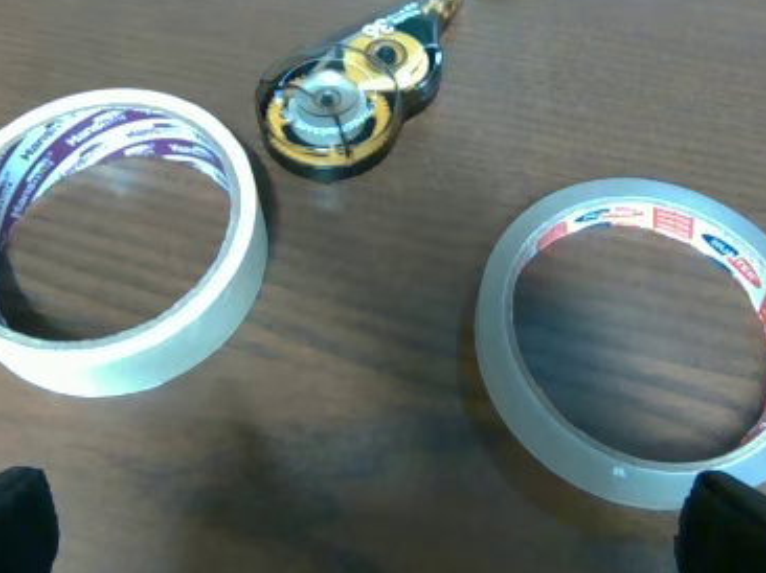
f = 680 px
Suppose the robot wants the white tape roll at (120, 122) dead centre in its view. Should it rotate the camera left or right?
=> Left
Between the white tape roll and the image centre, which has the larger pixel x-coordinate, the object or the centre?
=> The centre
